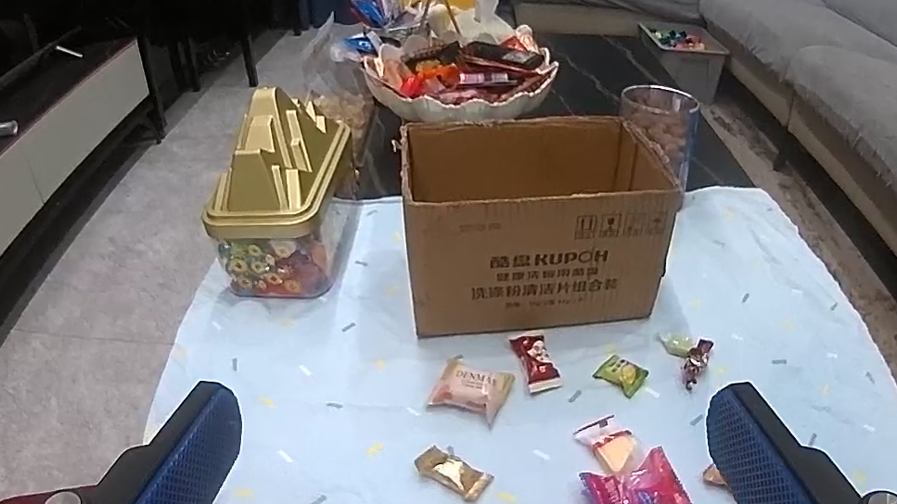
- If the picture were rotated 270 degrees clockwise, would the gold-lidded candy jar appear below or above the peach pack at column 470, row 389?
- below
- Which way, left or right in the camera's view, would the peach pack at column 470, row 389 move if kicked on the side turned away from the gold-lidded candy jar?
- left
- If fog creeps into the image from the top edge, which of the peach pack at column 470, row 389 or the pink pack at column 634, row 493 is swallowed first?
- the peach pack
- If each object's y is its pixel distance from the top edge of the image, which is nearer zero, the gold candy at column 453, row 471 or the gold-lidded candy jar?
- the gold-lidded candy jar
